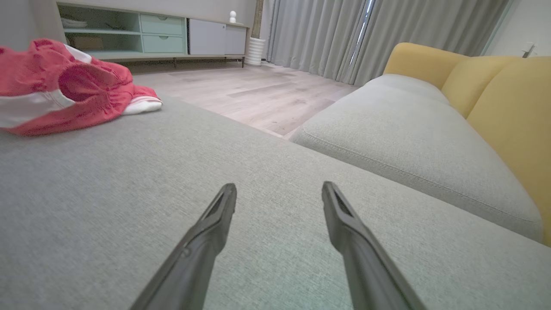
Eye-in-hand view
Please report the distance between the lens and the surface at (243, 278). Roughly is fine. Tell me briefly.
About 14 centimetres.
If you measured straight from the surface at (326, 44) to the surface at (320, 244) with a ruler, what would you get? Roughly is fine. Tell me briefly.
Around 375 centimetres, point to point.
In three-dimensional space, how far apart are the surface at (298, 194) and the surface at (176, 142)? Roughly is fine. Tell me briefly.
Around 17 centimetres, point to point.
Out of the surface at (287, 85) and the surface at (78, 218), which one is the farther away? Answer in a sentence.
The more distant is the surface at (287, 85).
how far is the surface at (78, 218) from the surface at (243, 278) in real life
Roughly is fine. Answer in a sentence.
They're about 14 centimetres apart.
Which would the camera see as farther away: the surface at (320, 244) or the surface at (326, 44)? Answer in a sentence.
The more distant is the surface at (326, 44).
